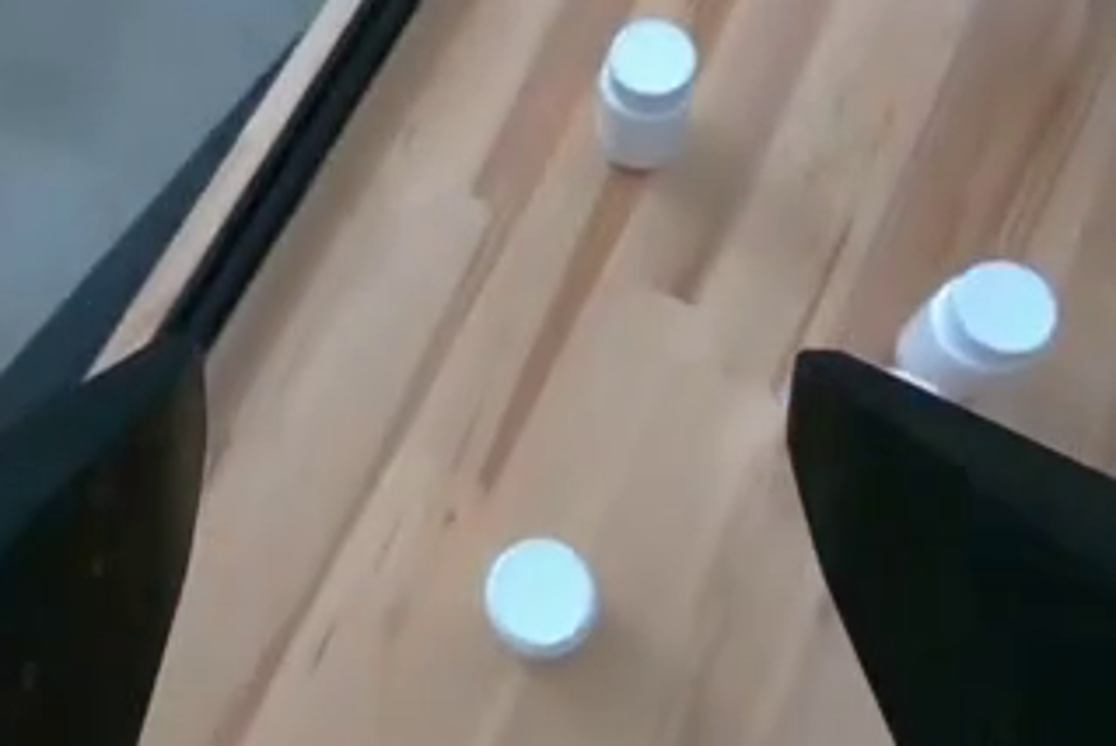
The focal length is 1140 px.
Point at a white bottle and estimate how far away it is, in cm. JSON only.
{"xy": [652, 64], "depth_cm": 47.0}
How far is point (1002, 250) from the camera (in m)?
0.495
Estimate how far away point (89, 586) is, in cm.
7.6
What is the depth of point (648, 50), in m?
0.473
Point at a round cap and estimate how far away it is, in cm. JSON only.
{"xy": [540, 600], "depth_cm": 39.0}
